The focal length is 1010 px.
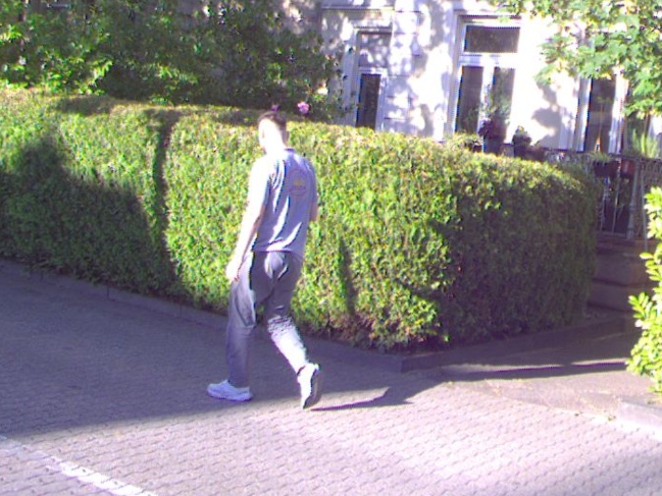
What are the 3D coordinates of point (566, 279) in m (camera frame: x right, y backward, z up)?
(2.31, -9.62, -0.30)

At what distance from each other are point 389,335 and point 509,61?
7.39 meters

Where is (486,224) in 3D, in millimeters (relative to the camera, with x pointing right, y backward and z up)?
(1264, -8056, 186)

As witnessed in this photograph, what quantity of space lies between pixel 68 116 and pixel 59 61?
9.67 feet

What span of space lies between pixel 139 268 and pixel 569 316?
4.12 metres

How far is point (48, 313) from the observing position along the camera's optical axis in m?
9.07

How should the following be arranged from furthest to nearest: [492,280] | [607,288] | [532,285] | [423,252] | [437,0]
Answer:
1. [437,0]
2. [607,288]
3. [532,285]
4. [492,280]
5. [423,252]

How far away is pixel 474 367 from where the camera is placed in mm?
8220

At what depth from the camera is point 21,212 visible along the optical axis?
10347 mm

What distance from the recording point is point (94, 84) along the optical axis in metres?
12.7

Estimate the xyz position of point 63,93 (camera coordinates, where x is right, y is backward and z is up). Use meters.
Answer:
(-3.10, -12.52, 1.78)

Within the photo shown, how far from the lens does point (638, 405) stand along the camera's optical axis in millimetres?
6503

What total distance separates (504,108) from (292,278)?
8.74 m

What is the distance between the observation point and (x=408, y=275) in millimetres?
7631

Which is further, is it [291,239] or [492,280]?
[492,280]

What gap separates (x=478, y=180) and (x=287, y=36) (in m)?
8.25

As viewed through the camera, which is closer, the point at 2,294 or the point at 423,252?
the point at 423,252

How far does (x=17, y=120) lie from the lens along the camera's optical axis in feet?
34.0

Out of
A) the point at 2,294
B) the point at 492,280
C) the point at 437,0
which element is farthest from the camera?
the point at 437,0

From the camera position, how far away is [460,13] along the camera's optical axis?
1457 centimetres

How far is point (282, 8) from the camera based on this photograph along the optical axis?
18702mm

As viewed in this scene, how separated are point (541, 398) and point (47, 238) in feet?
17.5

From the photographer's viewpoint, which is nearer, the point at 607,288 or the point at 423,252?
the point at 423,252
